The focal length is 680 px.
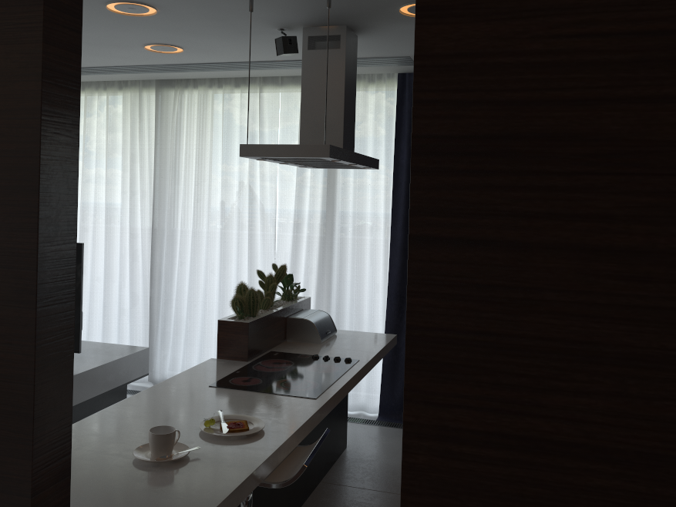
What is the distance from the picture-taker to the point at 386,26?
142 inches

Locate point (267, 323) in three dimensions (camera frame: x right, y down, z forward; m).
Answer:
(-0.39, 0.38, 3.79)

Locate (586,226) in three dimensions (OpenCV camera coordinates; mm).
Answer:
(340, -37, 941)

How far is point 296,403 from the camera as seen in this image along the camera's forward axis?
9.43 ft

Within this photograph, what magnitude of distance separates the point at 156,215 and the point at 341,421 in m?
2.40

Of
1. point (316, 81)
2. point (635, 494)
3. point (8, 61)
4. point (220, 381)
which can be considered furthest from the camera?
point (316, 81)

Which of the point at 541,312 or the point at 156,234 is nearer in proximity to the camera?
the point at 541,312

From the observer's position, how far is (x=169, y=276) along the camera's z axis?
5606 mm

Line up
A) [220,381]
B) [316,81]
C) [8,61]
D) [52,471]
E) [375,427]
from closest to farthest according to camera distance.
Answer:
[8,61], [52,471], [220,381], [316,81], [375,427]

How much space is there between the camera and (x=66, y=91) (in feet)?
4.04

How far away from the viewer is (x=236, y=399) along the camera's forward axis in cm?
290

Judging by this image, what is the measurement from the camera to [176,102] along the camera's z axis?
5.48 metres

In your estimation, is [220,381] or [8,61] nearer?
[8,61]

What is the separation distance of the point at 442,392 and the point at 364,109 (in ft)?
13.9

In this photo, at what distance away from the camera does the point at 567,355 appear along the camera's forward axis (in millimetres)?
960

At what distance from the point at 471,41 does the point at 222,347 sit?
9.37 feet

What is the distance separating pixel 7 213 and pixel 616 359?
102 cm

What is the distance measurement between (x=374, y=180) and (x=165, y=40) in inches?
72.6

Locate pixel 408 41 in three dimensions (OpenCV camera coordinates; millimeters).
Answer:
(413, -1244, 3940)

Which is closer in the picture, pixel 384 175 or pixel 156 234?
pixel 384 175

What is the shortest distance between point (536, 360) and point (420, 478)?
246 millimetres

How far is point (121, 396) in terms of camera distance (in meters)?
4.97

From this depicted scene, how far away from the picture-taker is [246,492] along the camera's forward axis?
82.9 inches
